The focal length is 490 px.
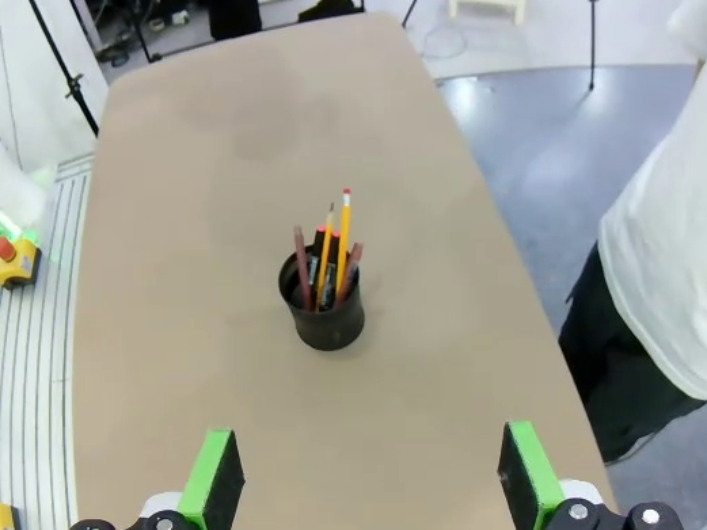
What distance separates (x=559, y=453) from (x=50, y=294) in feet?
2.829

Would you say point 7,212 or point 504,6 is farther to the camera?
point 504,6

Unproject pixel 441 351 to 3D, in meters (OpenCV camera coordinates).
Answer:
(0.100, 0.097, 0.544)

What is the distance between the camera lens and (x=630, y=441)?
804mm

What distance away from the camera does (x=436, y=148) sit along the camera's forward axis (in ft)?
2.332

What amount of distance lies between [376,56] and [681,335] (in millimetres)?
684

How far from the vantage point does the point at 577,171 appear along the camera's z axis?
1915 millimetres

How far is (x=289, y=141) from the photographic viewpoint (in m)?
0.742

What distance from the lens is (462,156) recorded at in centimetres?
69.9

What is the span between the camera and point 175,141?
2.518 feet

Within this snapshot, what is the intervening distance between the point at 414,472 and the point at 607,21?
3.167 meters

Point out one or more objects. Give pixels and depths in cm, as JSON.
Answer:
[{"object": "yellow-orange pencil", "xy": [344, 235], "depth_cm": 49.0}, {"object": "dark red pen", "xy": [300, 260], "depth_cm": 49.7}]

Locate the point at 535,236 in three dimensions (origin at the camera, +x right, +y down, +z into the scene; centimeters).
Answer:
(67.5, -11.2, 175.0)

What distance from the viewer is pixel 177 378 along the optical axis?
549 millimetres

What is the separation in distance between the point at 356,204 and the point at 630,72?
8.034 ft

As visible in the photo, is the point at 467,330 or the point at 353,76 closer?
the point at 467,330

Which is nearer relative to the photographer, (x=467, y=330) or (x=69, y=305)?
(x=467, y=330)

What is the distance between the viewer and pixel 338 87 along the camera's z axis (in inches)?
31.67
